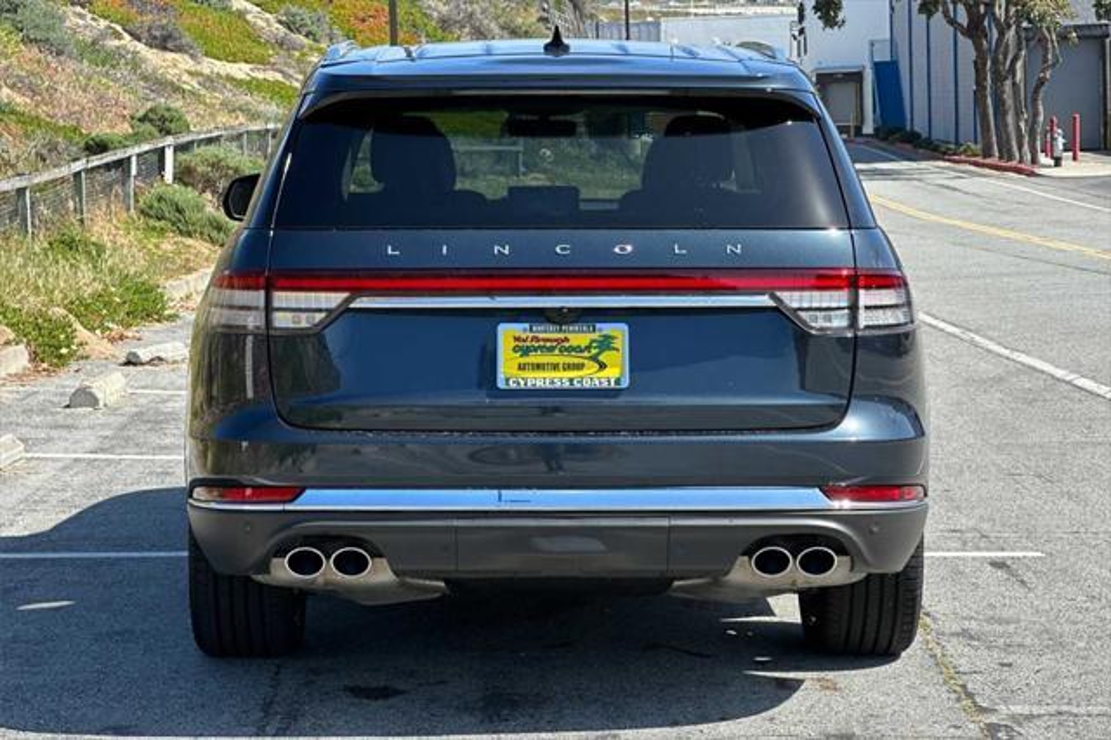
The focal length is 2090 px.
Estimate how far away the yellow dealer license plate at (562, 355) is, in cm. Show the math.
Opposite edges: (496, 355), (629, 355)
True size ≈ 34.8 cm
Apparent size = 629 − 496 = 133 px
Depth = focal length × true size / apparent size = 2090 × 34.8 / 133 = 546.9 cm
